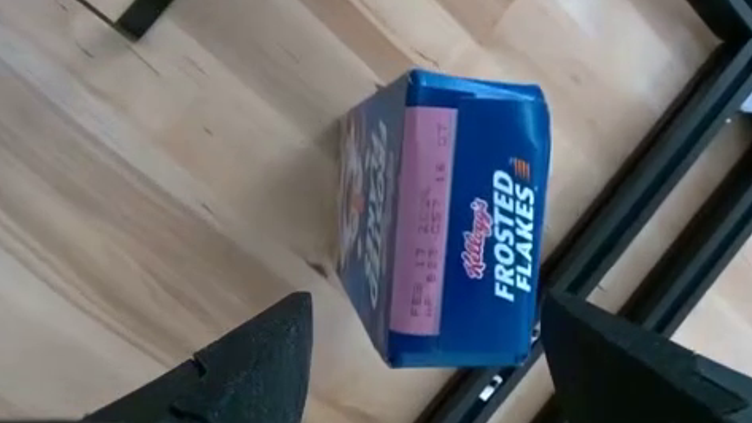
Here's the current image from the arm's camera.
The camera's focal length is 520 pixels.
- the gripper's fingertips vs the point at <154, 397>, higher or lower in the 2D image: Higher
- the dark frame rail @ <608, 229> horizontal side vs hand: Right
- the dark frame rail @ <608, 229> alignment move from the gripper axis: Right by 10.0 cm; down by 3.8 cm
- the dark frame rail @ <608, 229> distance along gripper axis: 14.3 cm
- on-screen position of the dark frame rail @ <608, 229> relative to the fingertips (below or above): Above
